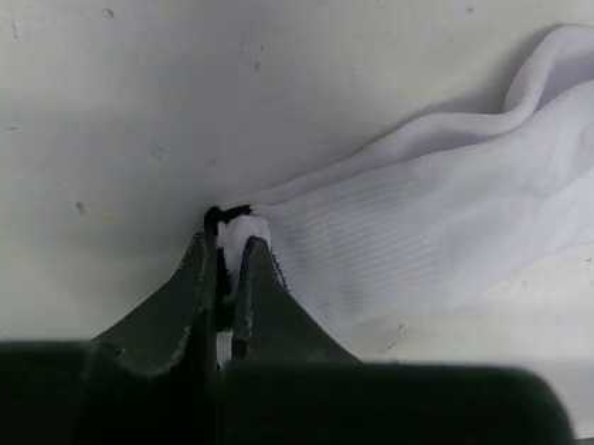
Query: How far does pixel (518, 77) lie from the point of view of this shot?
Result: 15.2 cm.
Query: Could you estimate how far pixel (460, 9) is from the camera?
Result: 13.2 cm.
Query: At what distance from the camera does pixel (346, 244) appear?
Result: 17.5 cm.
Query: What's the camera's distance to pixel (251, 16)?
Result: 11.5 cm.
